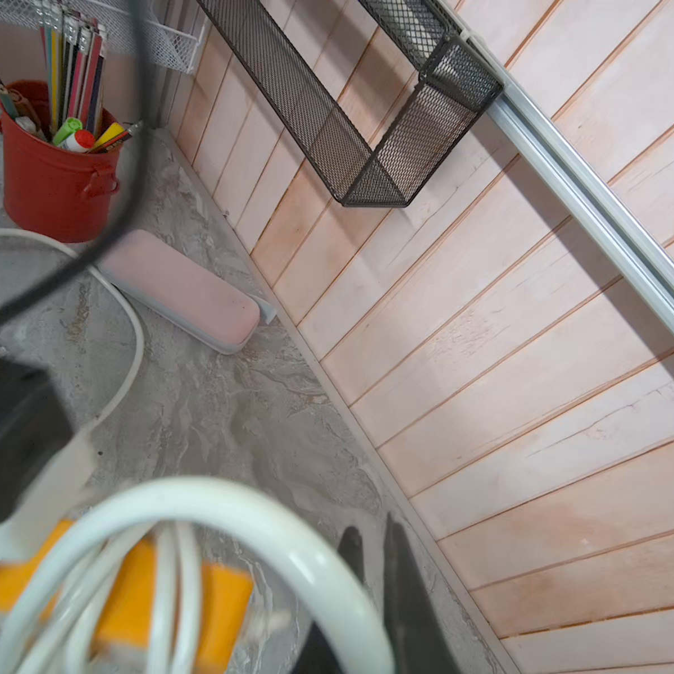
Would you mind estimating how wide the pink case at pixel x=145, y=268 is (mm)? About 69 mm.
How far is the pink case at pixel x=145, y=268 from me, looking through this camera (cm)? About 41.6 cm.
